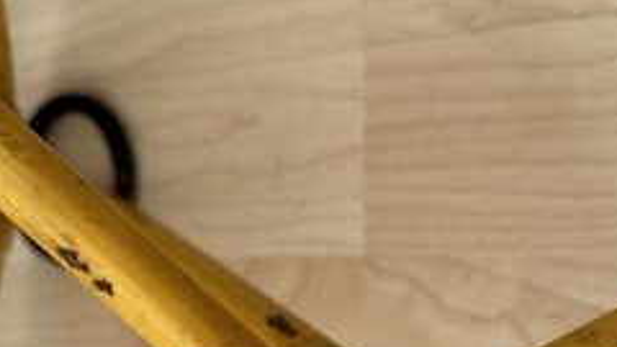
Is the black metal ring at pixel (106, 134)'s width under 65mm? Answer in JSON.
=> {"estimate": true}
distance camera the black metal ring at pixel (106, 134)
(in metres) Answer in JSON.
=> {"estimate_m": 0.597}
